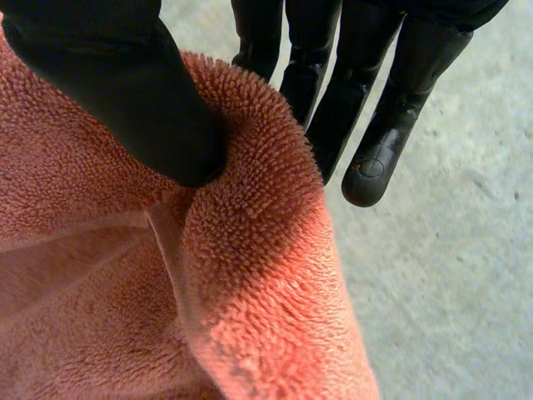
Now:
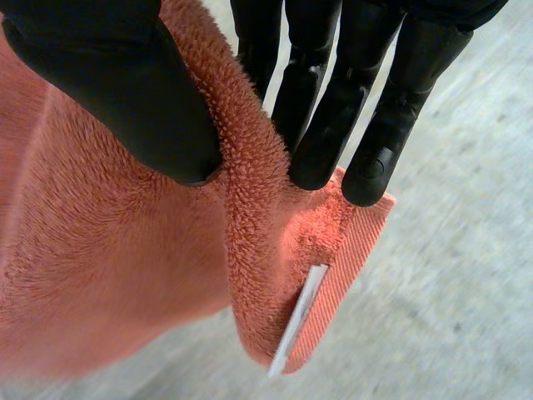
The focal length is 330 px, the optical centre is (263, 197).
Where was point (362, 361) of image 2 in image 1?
[435, 210]
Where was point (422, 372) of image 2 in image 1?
[483, 219]
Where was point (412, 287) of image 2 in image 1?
[488, 157]
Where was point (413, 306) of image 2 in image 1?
[486, 172]
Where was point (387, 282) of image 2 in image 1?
[466, 153]
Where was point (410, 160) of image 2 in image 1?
[511, 39]
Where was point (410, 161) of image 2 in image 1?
[512, 40]
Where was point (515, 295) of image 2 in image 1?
out of view
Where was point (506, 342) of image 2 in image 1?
out of view
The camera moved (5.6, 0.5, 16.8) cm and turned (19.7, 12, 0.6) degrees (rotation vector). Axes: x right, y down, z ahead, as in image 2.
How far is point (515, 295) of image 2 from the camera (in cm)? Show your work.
In image 1: out of view, so can't triangulate
Depth ≈ 49.3 cm
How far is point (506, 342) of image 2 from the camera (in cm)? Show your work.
In image 1: out of view, so can't triangulate
Depth ≈ 47.0 cm
